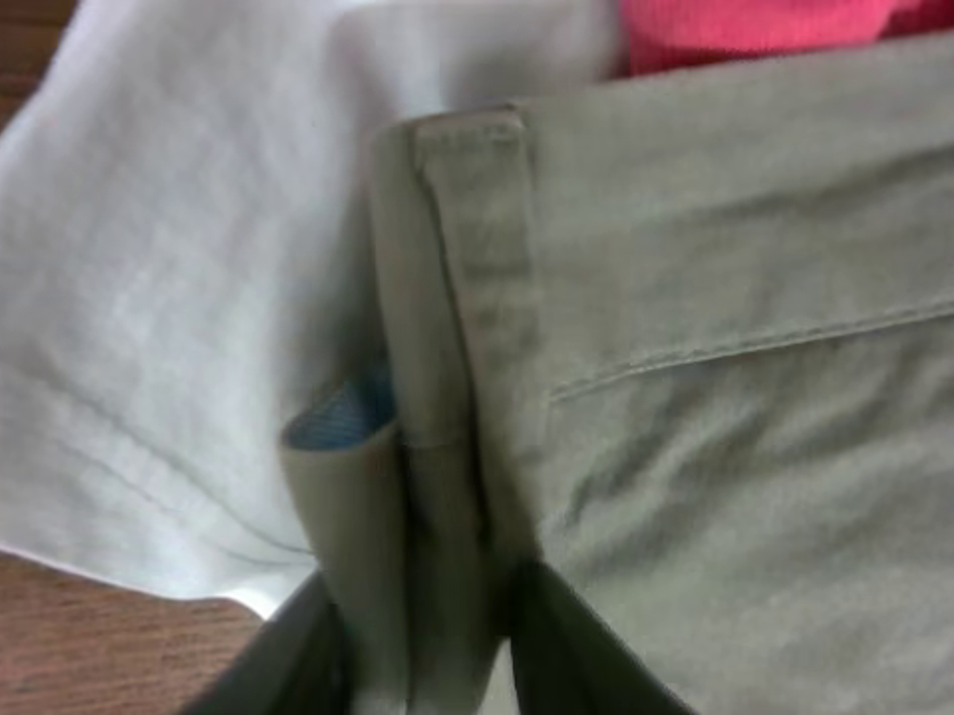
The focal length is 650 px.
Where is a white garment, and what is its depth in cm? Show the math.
Location: (38, 374)
Edge pixels: (14, 120), (379, 339)
Apparent size = √((379 - 14)² + (339 - 120)²) = 426 px
Real size ≈ 5.2 cm
Depth = focal length × real size / apparent size = 650 × 5.2 / 426 = 7.9 cm
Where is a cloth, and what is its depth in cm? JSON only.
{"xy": [728, 308], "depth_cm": 9.7}
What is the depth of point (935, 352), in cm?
10.8
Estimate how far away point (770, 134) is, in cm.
9.2
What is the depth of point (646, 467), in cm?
9.8
